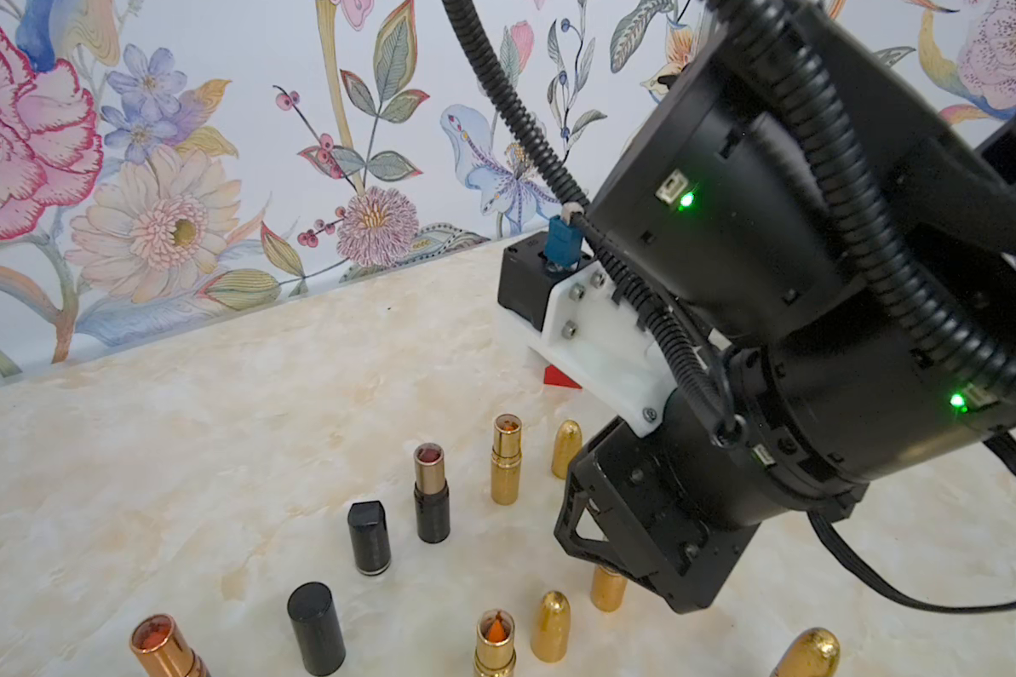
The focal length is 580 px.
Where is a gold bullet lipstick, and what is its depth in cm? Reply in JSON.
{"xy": [506, 427], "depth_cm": 35.0}
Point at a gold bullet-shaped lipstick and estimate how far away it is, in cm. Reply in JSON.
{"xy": [495, 628], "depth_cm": 25.3}
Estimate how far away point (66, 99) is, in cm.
40.6
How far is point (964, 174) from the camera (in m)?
0.108
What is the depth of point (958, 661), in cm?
31.3
